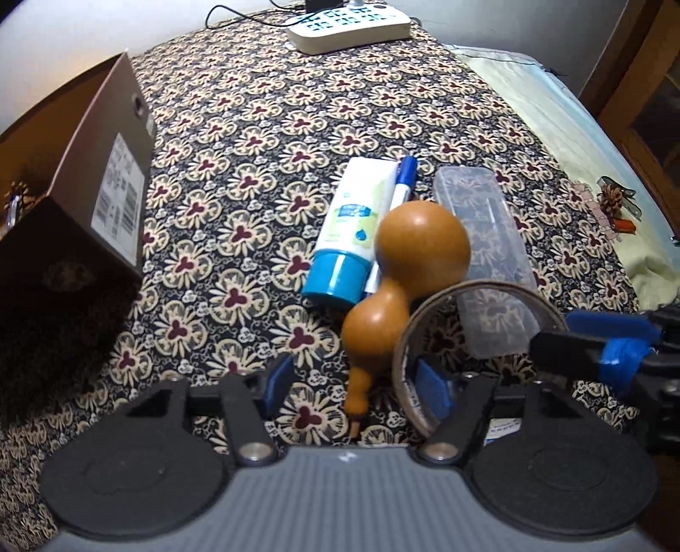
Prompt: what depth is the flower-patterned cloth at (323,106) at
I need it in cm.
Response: 28.6 cm

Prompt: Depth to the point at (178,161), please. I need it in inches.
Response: 10.1 in

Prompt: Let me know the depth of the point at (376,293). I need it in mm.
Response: 178 mm

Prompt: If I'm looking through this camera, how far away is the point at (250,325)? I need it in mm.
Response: 200 mm

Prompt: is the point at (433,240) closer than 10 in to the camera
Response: yes

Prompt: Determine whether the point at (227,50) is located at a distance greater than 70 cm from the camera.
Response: no

